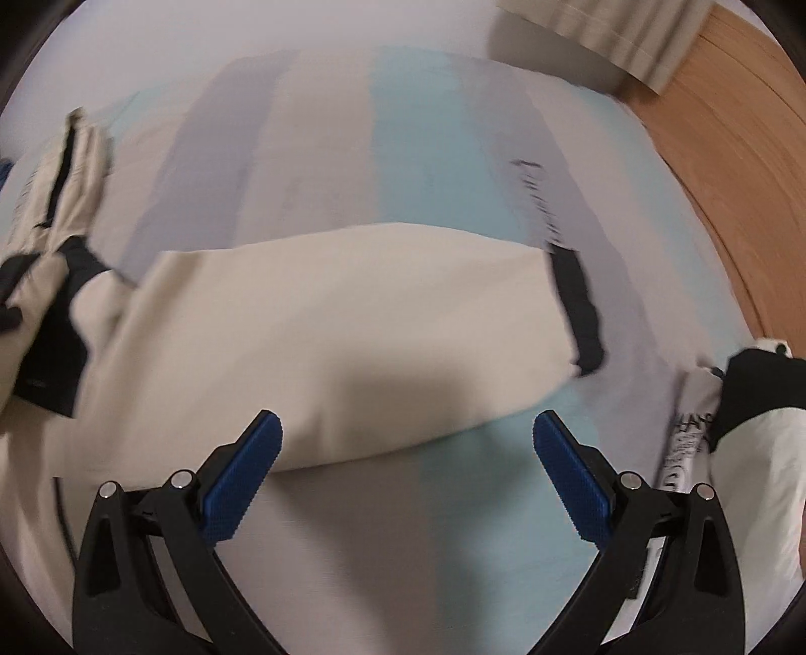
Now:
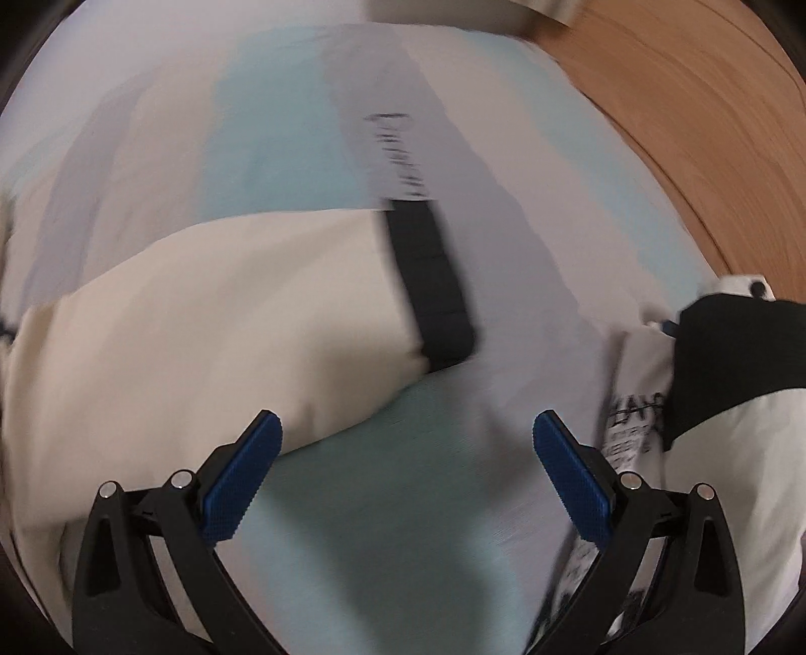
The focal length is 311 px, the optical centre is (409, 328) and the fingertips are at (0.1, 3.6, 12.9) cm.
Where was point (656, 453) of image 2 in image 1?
[705, 454]
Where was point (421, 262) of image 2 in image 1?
[575, 298]
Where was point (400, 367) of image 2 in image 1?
[563, 370]
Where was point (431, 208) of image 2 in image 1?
[577, 256]
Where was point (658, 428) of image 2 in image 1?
[706, 438]
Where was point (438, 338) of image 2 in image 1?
[588, 353]
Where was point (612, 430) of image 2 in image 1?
[677, 435]
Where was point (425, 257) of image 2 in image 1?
[577, 294]
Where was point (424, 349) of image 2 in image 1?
[579, 359]
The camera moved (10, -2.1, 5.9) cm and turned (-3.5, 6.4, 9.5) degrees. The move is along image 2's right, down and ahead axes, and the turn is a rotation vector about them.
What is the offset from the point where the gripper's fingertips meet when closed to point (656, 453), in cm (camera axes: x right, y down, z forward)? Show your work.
Same point in image 1: (705, 454)
Lens distortion: noticeable, but triangulation still works here
With the camera's turn undone = (705, 454) rotated by (3.5, -6.4, -9.5) degrees = (654, 380)
Parallax in y = 380 - 453 = -73 px
Pixels from centre = 380 - 328 = 52 px
Depth = (focal length * move down - pixels from centre * move ahead) / parallax = (311 * (-2.1) - 52 * 5.9) / (-73) = (-653.1 - 306.8) / (-73) = -959.9 / (-73) = 13.1 cm
Right of the camera: about 14.8 cm
Down from the camera: about 7.4 cm
Offset = (right, down, depth) - fingertips = (14.8, 7.4, 13.1) - (0.1, 3.6, 12.9) = (14.7, 3.8, 0.2) cm
Would the fingertips close on that exact spot? no
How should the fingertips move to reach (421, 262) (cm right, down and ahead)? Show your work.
Same point in image 1: (575, 298)
Lens distortion: too large to triangulate
Depth: about 19.4 cm
Right of the camera = (x - centre x) * depth / focal length = (421 - 409) * 19.4 / 311 = 0.7 cm
Down from the camera = (y - centre y) * depth / focal length = (262 - 328) * 19.4 / 311 = -4.1 cm
Offset = (right, down, depth) - fingertips = (0.7, -4.1, 19.4) - (0.1, 3.6, 12.9) = (0.6, -7.7, 6.5) cm
Would the fingertips close on that exact spot? no
